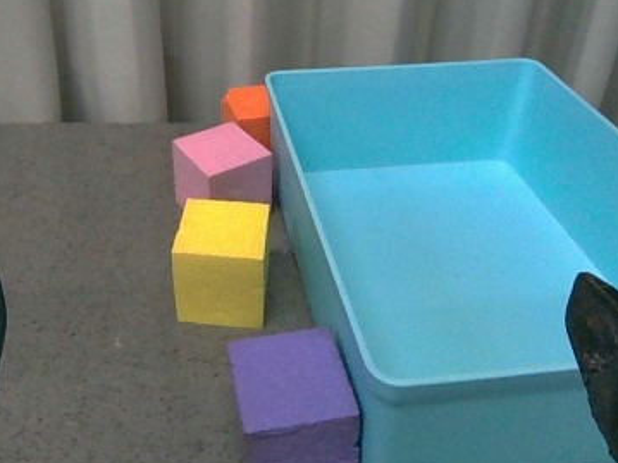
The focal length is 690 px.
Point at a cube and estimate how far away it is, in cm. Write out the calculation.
Location: (296, 403)
Opposite edges: (241, 422), (357, 403)
Size in the image = √((357 − 241)² + (422 − 403)²) = 118 px
Real size ≈ 5.8 cm
Depth = focal length × real size / size in the image = 690 × 5.8 / 118 = 33.9 cm
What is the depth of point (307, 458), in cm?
34.5
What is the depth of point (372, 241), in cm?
53.9
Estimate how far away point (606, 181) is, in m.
0.495
